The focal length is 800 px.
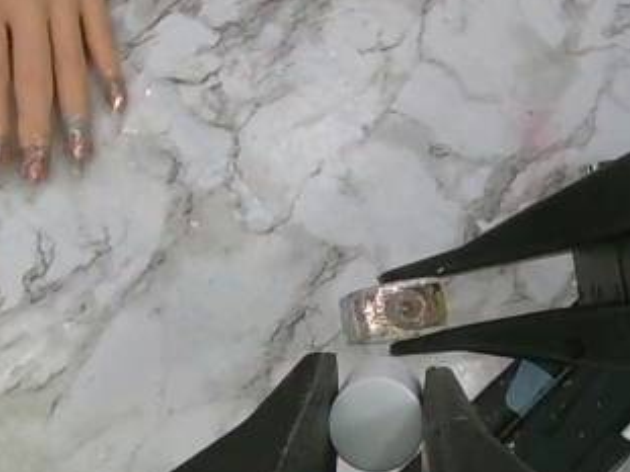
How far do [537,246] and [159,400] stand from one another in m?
0.233

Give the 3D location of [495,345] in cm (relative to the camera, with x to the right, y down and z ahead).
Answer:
(6.3, 3.8, 27.0)

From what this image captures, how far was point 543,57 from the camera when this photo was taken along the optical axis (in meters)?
0.499

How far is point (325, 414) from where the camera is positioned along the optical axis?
119 mm

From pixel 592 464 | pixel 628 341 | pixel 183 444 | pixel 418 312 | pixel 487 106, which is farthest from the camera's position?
pixel 487 106

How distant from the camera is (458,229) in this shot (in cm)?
46.4

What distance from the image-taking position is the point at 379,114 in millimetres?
469

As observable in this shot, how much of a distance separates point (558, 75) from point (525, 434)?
8.90 inches

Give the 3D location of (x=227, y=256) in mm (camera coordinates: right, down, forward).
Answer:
(-46, 11, 435)

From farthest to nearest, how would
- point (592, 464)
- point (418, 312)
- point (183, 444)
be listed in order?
1. point (592, 464)
2. point (183, 444)
3. point (418, 312)

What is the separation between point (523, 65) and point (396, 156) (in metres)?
0.108

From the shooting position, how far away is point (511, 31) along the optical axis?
497 millimetres

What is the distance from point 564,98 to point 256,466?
0.451 metres

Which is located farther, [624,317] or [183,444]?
[183,444]

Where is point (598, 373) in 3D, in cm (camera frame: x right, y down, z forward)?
(17.3, 8.4, 46.3)

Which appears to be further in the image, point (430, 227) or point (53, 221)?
point (430, 227)

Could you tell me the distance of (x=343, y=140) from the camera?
46.1 cm

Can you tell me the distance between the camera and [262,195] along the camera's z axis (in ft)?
1.462

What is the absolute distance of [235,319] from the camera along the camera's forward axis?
16.87 inches

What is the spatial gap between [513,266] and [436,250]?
0.162 feet

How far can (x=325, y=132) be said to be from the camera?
18.10 inches

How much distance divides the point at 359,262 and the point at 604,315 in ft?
0.729

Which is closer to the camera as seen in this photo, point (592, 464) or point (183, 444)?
point (183, 444)
